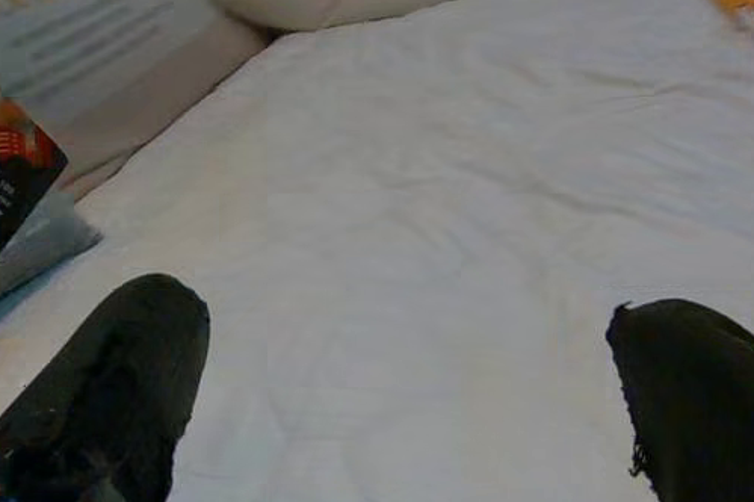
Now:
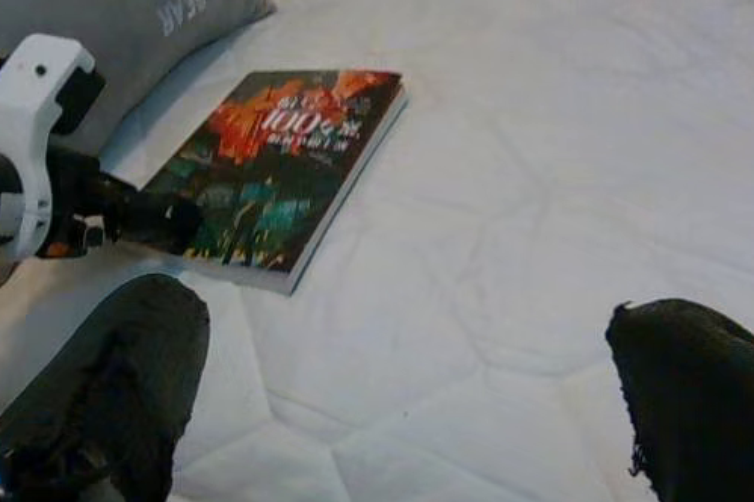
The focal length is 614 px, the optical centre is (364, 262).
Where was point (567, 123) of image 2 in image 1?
[331, 349]
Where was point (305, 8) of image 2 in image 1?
[127, 235]
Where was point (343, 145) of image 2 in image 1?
hidden
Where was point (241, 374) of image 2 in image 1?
out of view
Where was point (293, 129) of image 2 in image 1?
hidden
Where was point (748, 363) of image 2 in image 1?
on the gripper
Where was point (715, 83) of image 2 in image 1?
[488, 284]
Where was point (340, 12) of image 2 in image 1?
[156, 237]
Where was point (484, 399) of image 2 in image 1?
out of view
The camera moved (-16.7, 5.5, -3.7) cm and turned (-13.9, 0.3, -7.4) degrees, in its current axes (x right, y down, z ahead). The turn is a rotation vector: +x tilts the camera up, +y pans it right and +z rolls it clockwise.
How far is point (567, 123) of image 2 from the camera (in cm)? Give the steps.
Same point in image 1: (331, 349)
Lens distortion: small
With the camera's turn undone = (331, 349) rotated by (13.9, -0.3, 7.4) degrees = (327, 194)
Disparity in x = 327 - 567 = -240 px
Pixels from centre = 327 - 364 = -37 px
Depth = (focal length * move right - pixels from centre * move ahead) / disparity = (614 * (-16.7) - (-37) * (-3.7)) / (-240) = (-10253.8 - 136.9) / (-240) = -10390.7 / (-240) = 43.3 cm
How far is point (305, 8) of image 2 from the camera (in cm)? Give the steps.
Same point in image 1: (127, 235)
Lens distortion: small
With the camera's turn undone = (127, 235) rotated by (13.9, -0.3, 7.4) degrees = (128, 48)
Disparity in x = 128 - 305 = -177 px
Pixels from centre = 128 - 364 = -236 px
Depth = (focal length * move right - pixels from centre * move ahead) / disparity = (614 * (-16.7) - (-236) * (-3.7)) / (-177) = (-10253.8 - 873.2) / (-177) = -11127 / (-177) = 62.9 cm
